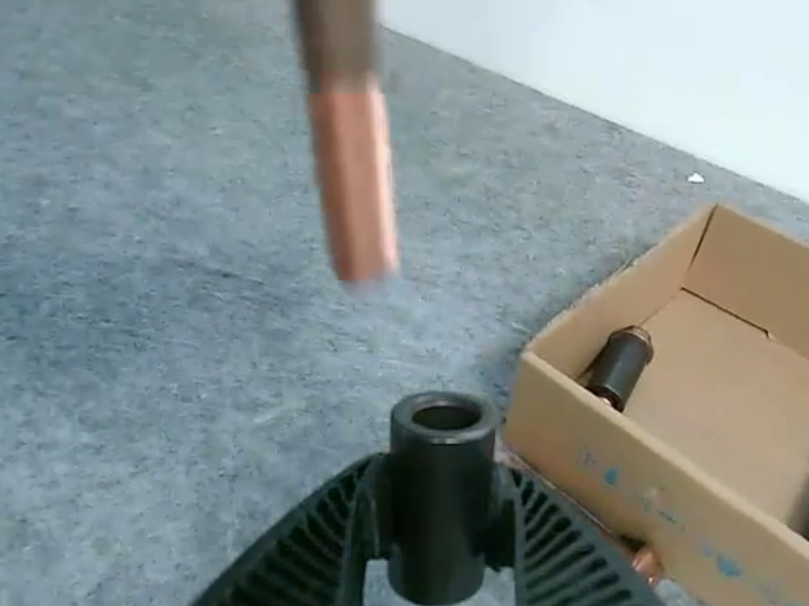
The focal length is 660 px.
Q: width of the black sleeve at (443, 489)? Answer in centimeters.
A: Around 1.9 centimeters across.
